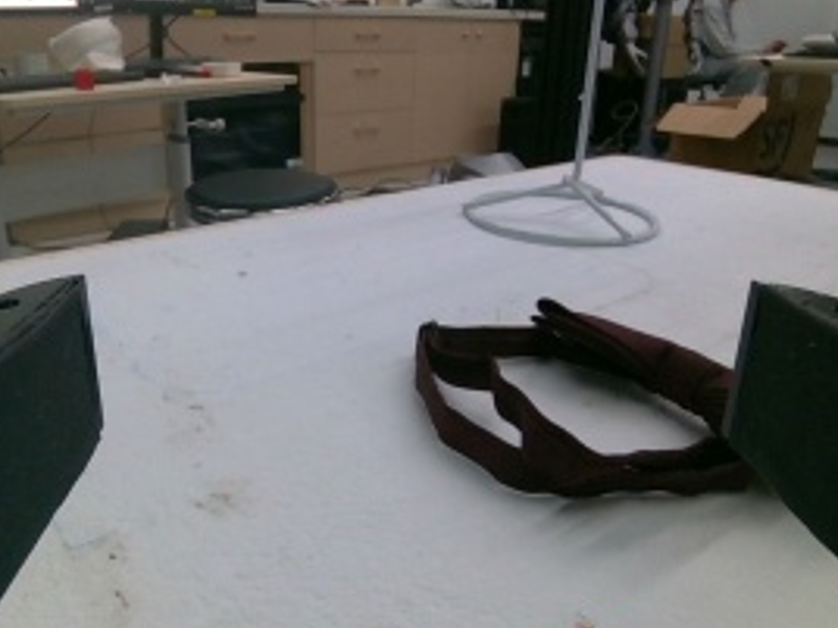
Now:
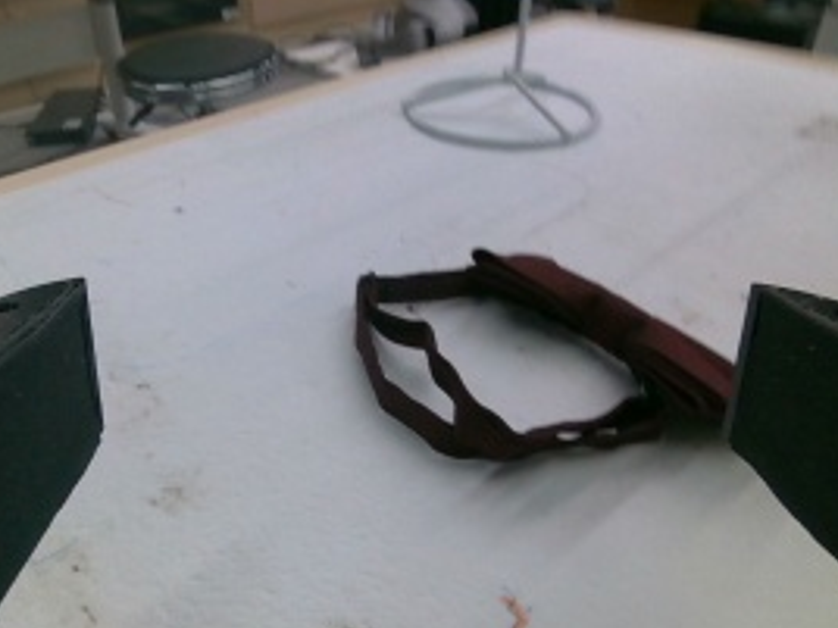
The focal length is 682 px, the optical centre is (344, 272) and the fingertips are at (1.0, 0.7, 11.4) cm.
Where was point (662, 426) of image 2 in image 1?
[747, 477]
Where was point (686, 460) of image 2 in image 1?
[777, 512]
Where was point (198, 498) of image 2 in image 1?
[245, 505]
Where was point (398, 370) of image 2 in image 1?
[461, 406]
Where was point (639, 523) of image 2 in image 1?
[730, 566]
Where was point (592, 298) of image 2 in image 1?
[664, 349]
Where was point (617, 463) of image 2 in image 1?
[700, 509]
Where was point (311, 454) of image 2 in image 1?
[366, 477]
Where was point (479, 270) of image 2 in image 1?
[547, 320]
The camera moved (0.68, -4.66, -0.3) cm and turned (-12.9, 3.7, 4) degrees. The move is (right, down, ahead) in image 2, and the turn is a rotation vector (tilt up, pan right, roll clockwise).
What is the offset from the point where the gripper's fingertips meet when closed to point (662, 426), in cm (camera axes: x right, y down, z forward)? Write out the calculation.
Match in image 1: (747, 477)
Lens distortion: small
Corrected for the turn = (747, 477) rotated by (12.9, -3.7, -4) degrees = (684, 289)
Parallax in y = 289 - 426 = -137 px
Pixels from centre = 289 - 272 = 17 px
Depth = (focal length * move down - pixels from centre * move ahead) / parallax = (682 * (-4.66) - 17 * (-0.3)) / (-137) = (-3178.12 - (-5.1)) / (-137) = -3173.02 / (-137) = 23.2 cm
Right of the camera: about 10.9 cm
Down from the camera: about 5.3 cm
Offset = (right, down, depth) - fingertips = (10.9, 5.3, 23.2) - (1.0, 0.7, 11.4) = (9.9, 4.6, 11.8) cm
Would the fingertips close on that exact spot? no
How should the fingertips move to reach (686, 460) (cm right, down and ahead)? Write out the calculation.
Match in image 1: (777, 512)
Lens distortion: small
Corrected for the turn = (777, 512) rotated by (12.9, -3.7, -4) degrees = (709, 318)
Parallax in y = 318 - 460 = -142 px
Pixels from centre = 318 - 272 = 46 px
Depth = (focal length * move down - pixels from centre * move ahead) / parallax = (682 * (-4.66) - 46 * (-0.3)) / (-142) = (-3178.12 - (-13.8)) / (-142) = -3164.32 / (-142) = 22.3 cm
Right of the camera = (x - centre x) * depth / focal length = (686 - 344) * 22.3 / 682 = 11.2 cm
Down from the camera = (y - centre y) * depth / focal length = (460 - 272) * 22.3 / 682 = 6.1 cm
Offset = (right, down, depth) - fingertips = (11.2, 6.1, 22.3) - (1.0, 0.7, 11.4) = (10.2, 5.4, 10.9) cm
Would the fingertips close on that exact spot? no
